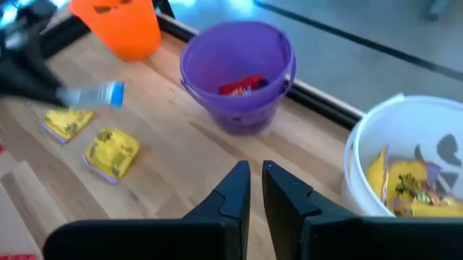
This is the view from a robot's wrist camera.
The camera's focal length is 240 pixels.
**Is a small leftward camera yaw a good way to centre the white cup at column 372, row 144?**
No

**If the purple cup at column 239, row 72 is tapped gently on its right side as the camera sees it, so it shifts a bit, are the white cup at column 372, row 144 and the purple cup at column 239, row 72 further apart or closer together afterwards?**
Further apart

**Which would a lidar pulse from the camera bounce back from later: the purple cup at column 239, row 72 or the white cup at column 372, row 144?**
The purple cup

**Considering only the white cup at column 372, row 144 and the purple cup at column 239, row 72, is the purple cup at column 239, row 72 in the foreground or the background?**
The background

